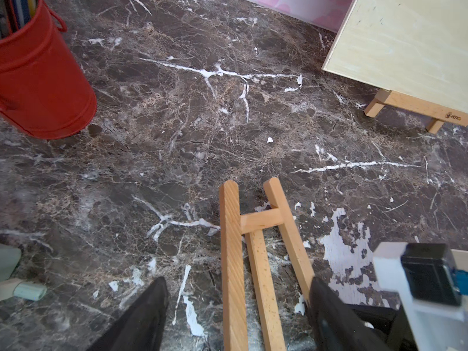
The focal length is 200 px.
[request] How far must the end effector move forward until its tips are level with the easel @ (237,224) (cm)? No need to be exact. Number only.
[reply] 11
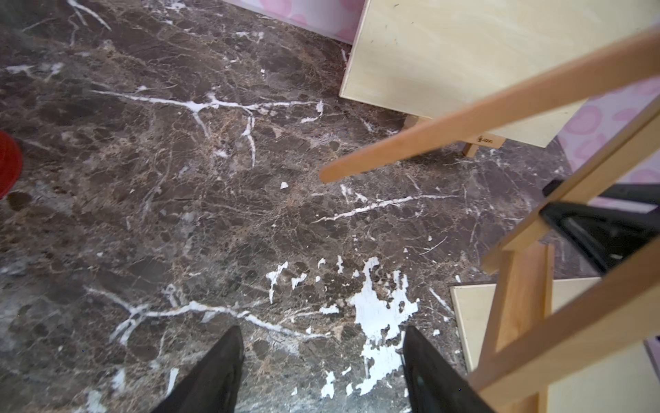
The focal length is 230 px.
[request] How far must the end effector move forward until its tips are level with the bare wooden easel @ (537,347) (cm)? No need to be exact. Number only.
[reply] 1
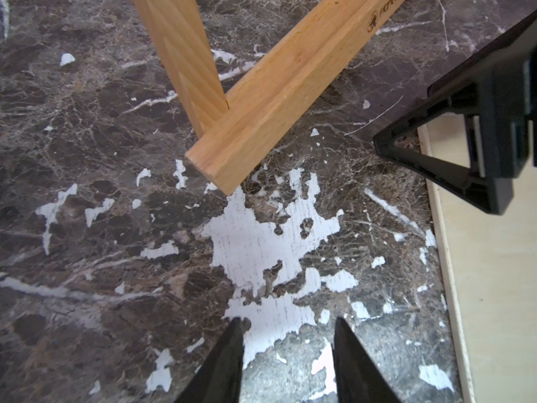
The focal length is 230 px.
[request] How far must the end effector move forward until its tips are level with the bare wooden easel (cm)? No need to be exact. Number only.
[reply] 6
